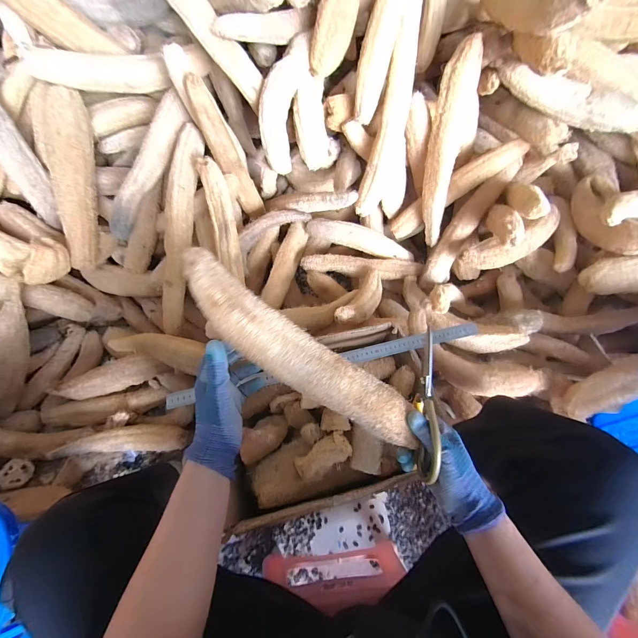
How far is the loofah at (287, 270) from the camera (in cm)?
86.4
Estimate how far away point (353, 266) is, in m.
0.838
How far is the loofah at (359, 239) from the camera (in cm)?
88.0
